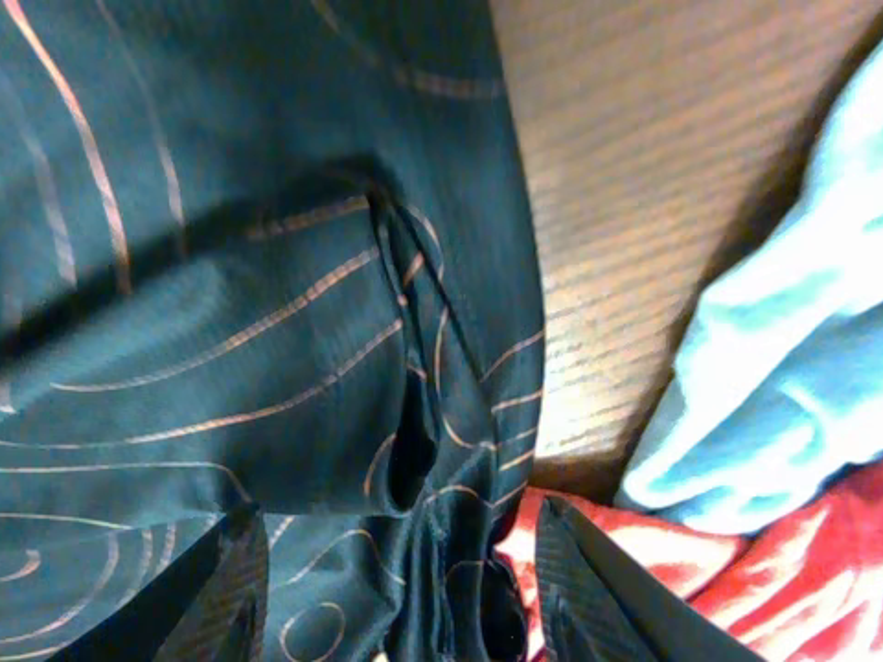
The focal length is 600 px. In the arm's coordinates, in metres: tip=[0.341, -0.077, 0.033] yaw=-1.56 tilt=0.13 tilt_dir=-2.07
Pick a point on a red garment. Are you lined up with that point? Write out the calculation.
Red garment: pixel (858, 585)
Going straight down, the gripper lands at: (377, 403)
Gap right in the image ≈ 0.115 m
Gap up in the image ≈ -0.047 m
Image right, in the arm's axes = (cos(yaw), sin(yaw)) = (cos(-1.56), sin(-1.56)) = (0.011, -1.000)
Image up, in the arm's axes = (-sin(yaw), cos(yaw)) = (1.000, 0.011)
Move = gap right × image right + gap up × image up = 0.115 × (0.011, -1.000) + (-0.047) × (1.000, 0.011) = (-0.046, -0.116) m
New position = tip + move = (0.341, -0.077) + (-0.046, -0.116) = (0.295, -0.193) m
Length of the move = √((-0.046)² + (-0.116)²) = 0.125 m
Lined up (within 0.02 m)? 0.125 ≥ 0.02, so no
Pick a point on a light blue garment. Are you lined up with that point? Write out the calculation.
Light blue garment: pixel (834, 361)
Going straight down, the gripper lands at: (377, 403)
Gap right in the image ≈ 0.101 m
Gap up in the image ≈ 0.008 m
Image right, in the arm's axes = (cos(yaw), sin(yaw)) = (cos(-1.56), sin(-1.56)) = (0.011, -1.000)
Image up, in the arm's axes = (-sin(yaw), cos(yaw)) = (1.000, 0.011)
Move = gap right × image right + gap up × image up = 0.101 × (0.011, -1.000) + 0.008 × (1.000, 0.011) = (0.009, -0.101) m
New position = tip + move = (0.341, -0.077) + (0.009, -0.101) = (0.350, -0.178) m
Length of the move = √(0.009² + (-0.101)²) = 0.101 m
Lined up (within 0.02 m)? 0.101 ≥ 0.02, so no
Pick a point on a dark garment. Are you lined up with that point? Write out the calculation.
Dark garment: pixel (179, 296)
Going straight down, the gripper lands at: (377, 403)
Gap right in the image ≈ -0.039 m
Gap up in the image ≈ 0.024 m
Image right, in the arm's axes = (cos(yaw), sin(yaw)) = (cos(-1.56), sin(-1.56)) = (0.011, -1.000)
Image up, in the arm's axes = (-sin(yaw), cos(yaw)) = (1.000, 0.011)
Move = gap right × image right + gap up × image up = -0.039 × (0.011, -1.000) + 0.024 × (1.000, 0.011) = (0.024, 0.039) m
New position = tip + move = (0.341, -0.077) + (0.024, 0.039) = (0.365, -0.038) m
Length of the move = √(0.024² + 0.039²) = 0.046 m
Lined up (within 0.02 m)? 0.046 ≥ 0.02, so no
